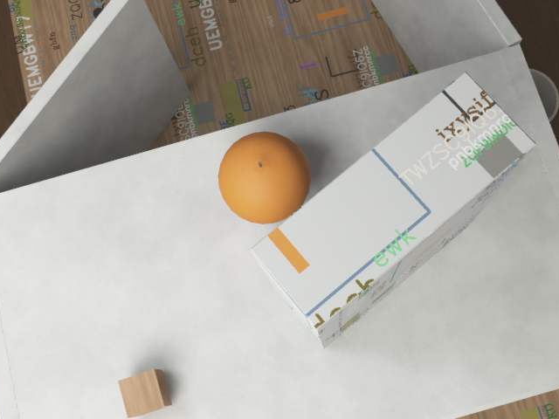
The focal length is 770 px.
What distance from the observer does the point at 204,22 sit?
39.16 inches

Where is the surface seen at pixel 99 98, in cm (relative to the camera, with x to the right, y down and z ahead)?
(-18.1, -11.2, 77.4)

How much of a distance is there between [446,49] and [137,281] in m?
0.415

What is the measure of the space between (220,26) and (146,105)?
0.179m

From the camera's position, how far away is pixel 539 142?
653 millimetres

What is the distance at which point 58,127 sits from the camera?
73.8 cm

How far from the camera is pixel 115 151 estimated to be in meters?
0.881

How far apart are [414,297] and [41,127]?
0.371m

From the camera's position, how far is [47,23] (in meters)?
1.011

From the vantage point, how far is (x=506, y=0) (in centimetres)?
185.4

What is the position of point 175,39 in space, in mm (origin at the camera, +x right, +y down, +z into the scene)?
(-134, -219, 992)

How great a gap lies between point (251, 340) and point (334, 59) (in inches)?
18.01

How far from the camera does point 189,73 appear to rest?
980mm

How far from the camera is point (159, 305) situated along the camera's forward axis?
25.44 inches

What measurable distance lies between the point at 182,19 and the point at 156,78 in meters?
0.168

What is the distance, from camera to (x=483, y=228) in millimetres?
641

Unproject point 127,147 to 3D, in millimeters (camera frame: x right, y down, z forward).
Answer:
(-177, -73, 903)

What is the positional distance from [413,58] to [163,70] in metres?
0.307
